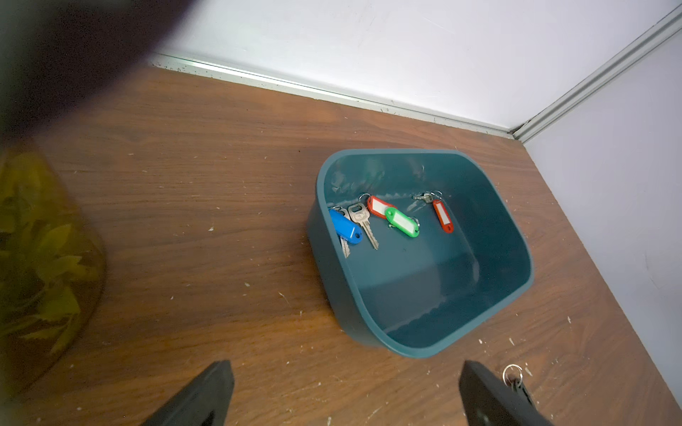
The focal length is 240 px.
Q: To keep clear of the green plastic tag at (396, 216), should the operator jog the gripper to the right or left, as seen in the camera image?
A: Left
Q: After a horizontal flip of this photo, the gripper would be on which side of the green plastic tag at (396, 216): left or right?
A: Right
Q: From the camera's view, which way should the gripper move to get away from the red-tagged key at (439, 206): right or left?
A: Left
